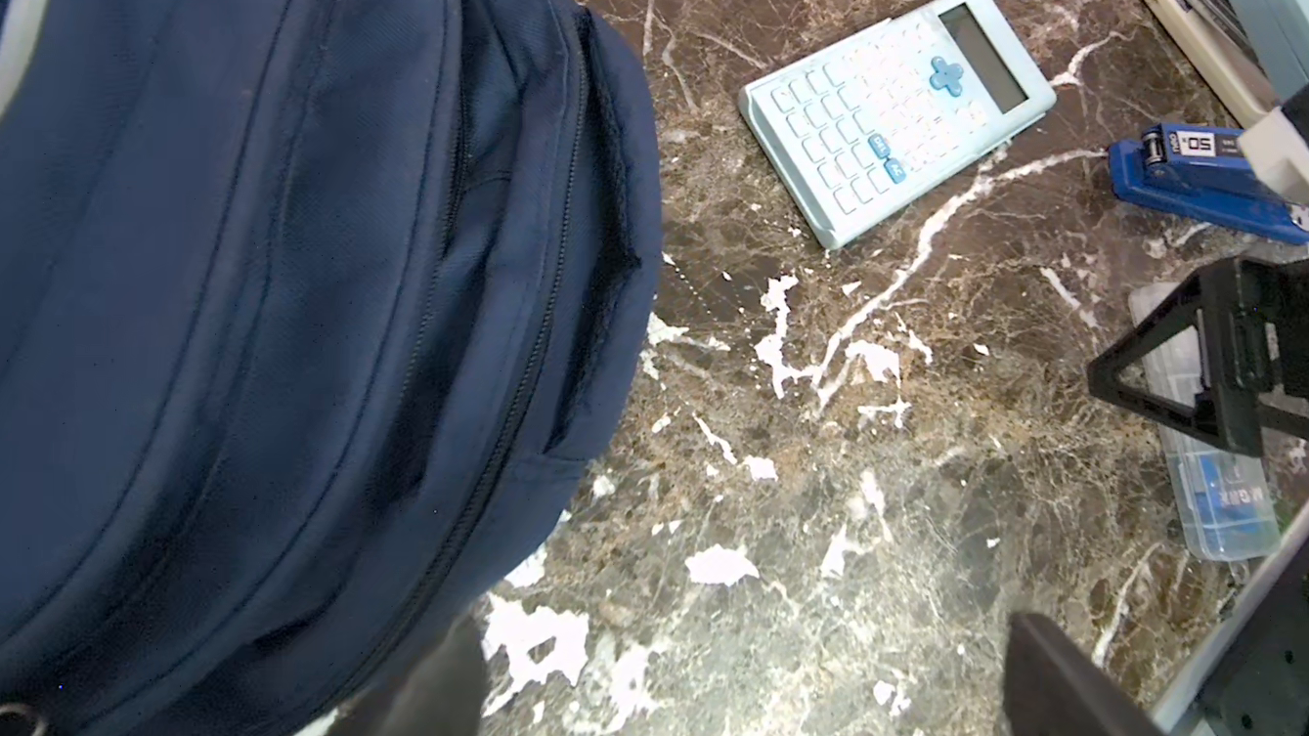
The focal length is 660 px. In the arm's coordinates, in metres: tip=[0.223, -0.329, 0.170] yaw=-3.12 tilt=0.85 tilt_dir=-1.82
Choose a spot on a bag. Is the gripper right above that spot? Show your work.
Bag: at (244, 140)
Where the gripper would land: (602, 579)
Error right in the picture ≈ -0.094 m
Error up in the picture ≈ 0.090 m
Picture right, in the arm's axes = (cos(yaw), sin(yaw)) = (cos(-3.12), sin(-3.12)) = (-1.000, -0.022)
Picture up, in the arm's axes = (-sin(yaw), cos(yaw)) = (0.022, -1.000)
Move = error right · picture right + error up · picture up = -0.094 · (-1.000, -0.022) + 0.090 · (0.022, -1.000) = (0.096, -0.088) m
New position = tip + move = (0.223, -0.329) + (0.096, -0.088) = (0.319, -0.417) m
Length of the move = √(0.096² + (-0.088)²) = 0.130 m
Lined up (within 0.02 m)? 0.130 ≥ 0.02, so no
